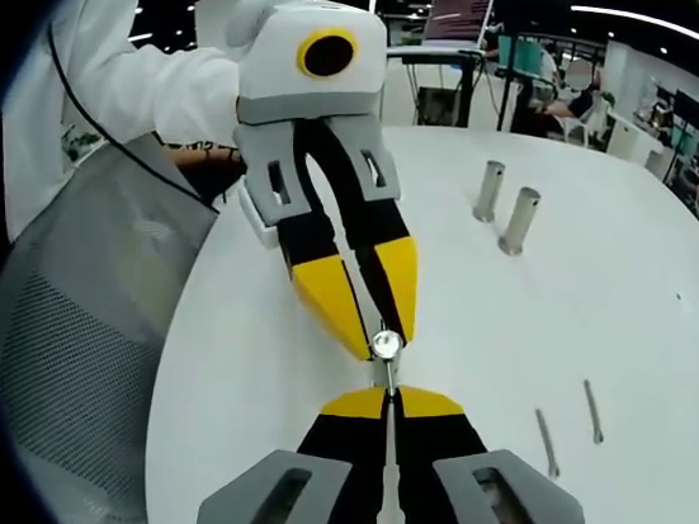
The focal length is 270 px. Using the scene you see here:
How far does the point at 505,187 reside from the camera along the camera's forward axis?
30.8 centimetres

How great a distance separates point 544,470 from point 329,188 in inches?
13.83

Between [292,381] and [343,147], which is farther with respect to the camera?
[292,381]

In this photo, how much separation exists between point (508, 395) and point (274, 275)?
20.5cm

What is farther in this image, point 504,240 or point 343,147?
point 504,240

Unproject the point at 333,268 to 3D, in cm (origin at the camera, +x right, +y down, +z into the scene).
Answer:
(-0.7, 0.3, 11.2)

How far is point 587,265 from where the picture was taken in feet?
0.657

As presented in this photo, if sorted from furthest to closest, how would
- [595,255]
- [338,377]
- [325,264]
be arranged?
[595,255], [338,377], [325,264]

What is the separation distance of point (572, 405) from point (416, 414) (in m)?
0.140

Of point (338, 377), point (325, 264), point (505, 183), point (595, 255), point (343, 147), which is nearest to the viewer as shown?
point (325, 264)

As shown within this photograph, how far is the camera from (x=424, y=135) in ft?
1.471

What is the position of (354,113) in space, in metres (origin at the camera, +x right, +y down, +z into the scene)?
(0.001, -0.086, 0.139)

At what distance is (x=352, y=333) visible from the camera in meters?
0.106

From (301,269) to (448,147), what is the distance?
397 mm

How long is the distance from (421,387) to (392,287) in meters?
0.080

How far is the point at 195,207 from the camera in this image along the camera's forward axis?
11.35 inches

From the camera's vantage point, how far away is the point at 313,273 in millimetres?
109

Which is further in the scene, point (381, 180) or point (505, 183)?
point (505, 183)

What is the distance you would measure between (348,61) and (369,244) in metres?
0.089

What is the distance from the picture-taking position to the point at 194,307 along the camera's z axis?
0.698 ft

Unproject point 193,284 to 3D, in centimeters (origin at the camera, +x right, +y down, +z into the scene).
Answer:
(-15.4, 2.1, 23.2)

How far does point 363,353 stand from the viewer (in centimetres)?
10.6

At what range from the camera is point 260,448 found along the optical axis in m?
0.130
